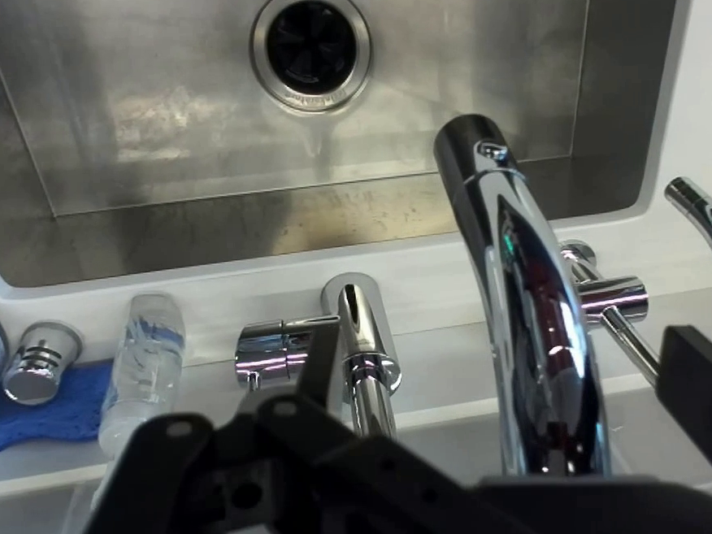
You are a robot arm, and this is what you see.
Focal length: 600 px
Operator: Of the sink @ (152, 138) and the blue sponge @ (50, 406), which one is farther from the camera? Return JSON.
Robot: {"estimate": "sink"}
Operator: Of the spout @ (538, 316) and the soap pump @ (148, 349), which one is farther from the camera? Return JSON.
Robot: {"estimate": "soap pump"}
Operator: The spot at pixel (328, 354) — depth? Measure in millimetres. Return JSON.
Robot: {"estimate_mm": 139}
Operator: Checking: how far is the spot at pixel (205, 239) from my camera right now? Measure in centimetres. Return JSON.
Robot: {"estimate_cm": 58.0}
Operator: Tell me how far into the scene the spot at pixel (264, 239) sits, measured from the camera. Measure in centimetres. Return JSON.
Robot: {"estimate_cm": 57.5}
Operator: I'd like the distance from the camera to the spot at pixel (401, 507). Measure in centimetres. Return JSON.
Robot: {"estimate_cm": 8.2}
